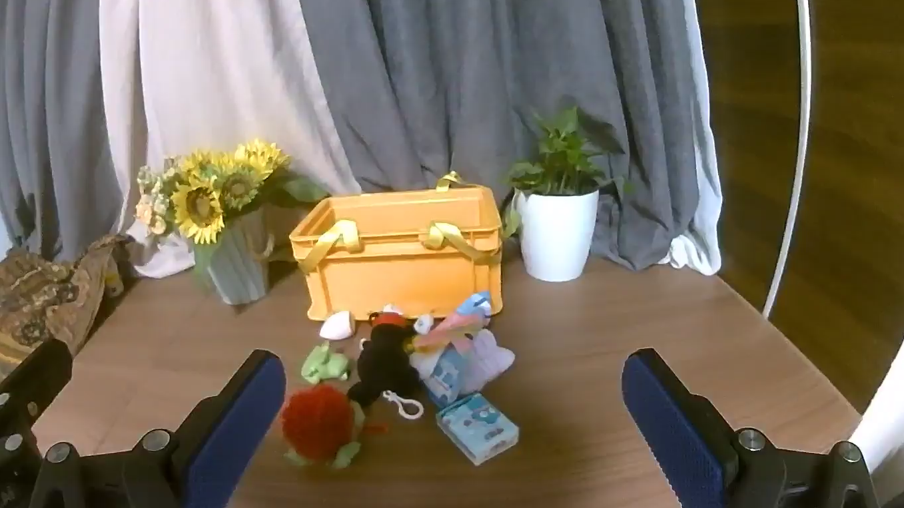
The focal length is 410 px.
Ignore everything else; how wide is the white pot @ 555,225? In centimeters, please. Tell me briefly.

The width across the white pot @ 555,225 works out to 11.6 cm.

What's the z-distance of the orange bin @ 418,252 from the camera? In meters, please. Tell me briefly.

The orange bin @ 418,252 lies at roughly 0.531 m from the camera.

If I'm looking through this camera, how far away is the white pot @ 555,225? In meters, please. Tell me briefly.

In camera coordinates, the white pot @ 555,225 has a depth of 0.610 m.

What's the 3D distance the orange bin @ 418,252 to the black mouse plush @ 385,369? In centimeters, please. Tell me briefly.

The 3D distance between the orange bin @ 418,252 and the black mouse plush @ 385,369 comes to 16.2 cm.

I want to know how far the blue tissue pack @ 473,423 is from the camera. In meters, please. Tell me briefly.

Seen from the camera, the blue tissue pack @ 473,423 lies at a depth of 0.365 m.

